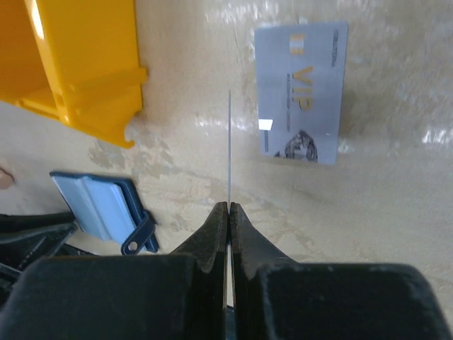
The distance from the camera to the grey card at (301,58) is 16 cm.
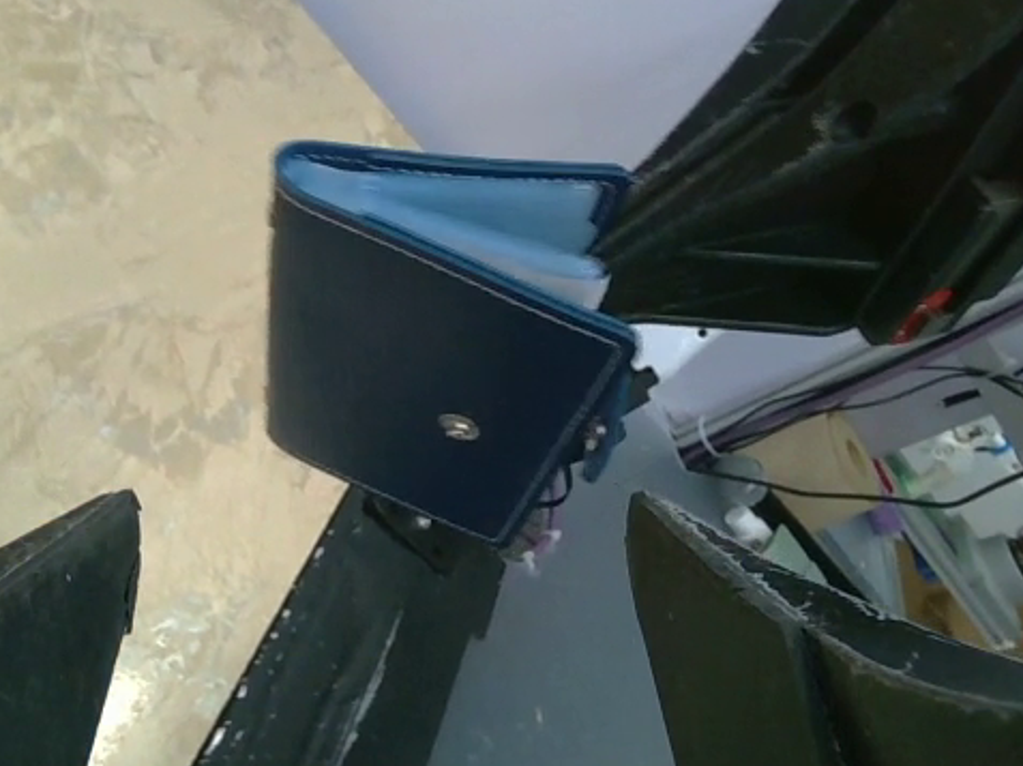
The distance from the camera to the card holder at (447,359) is 18 cm.
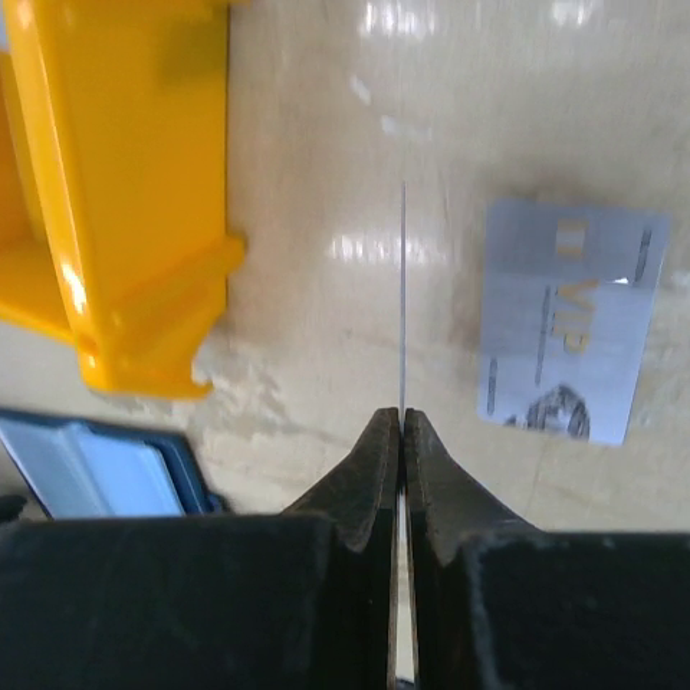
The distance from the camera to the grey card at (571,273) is 18 cm.
